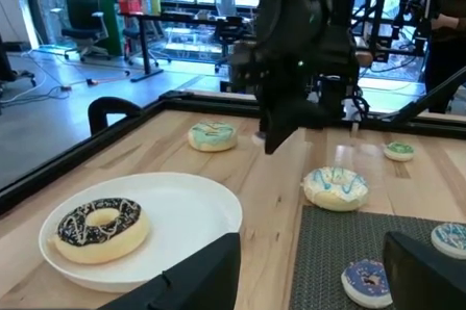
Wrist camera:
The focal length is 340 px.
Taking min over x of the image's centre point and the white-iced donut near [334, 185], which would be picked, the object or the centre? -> the centre
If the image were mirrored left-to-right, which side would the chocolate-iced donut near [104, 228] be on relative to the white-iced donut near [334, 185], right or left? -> right
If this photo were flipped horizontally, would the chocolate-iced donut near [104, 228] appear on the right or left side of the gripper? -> right
